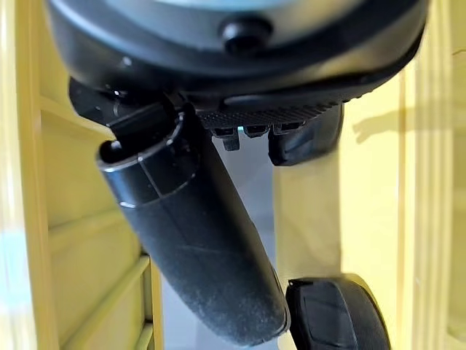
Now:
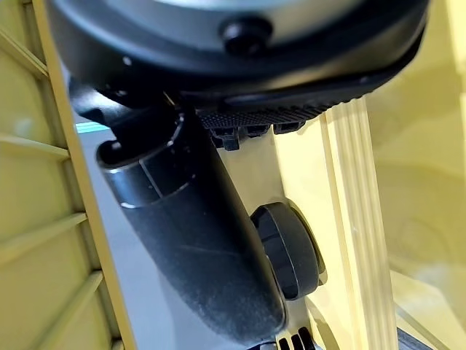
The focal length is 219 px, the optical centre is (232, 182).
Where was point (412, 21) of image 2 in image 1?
on the gripper
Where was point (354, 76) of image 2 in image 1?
on the gripper
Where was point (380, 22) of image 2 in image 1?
on the gripper
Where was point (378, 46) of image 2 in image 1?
on the gripper
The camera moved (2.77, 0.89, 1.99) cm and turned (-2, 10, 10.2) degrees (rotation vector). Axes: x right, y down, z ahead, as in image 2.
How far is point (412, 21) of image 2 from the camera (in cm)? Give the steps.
Match in image 1: it moves with the camera, so can't triangulate
Estimated depth ≈ 4.2 cm
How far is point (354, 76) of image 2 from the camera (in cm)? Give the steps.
Match in image 1: it moves with the camera, so can't triangulate
Estimated depth ≈ 5.1 cm
